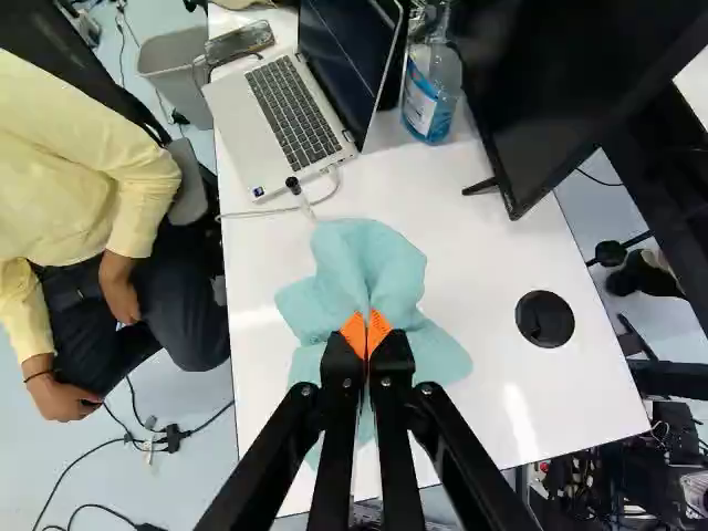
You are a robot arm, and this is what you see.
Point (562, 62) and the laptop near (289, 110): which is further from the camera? The laptop near (289, 110).
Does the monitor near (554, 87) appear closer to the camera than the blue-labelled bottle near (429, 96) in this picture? Yes.
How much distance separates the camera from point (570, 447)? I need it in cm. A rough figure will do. 37 cm.
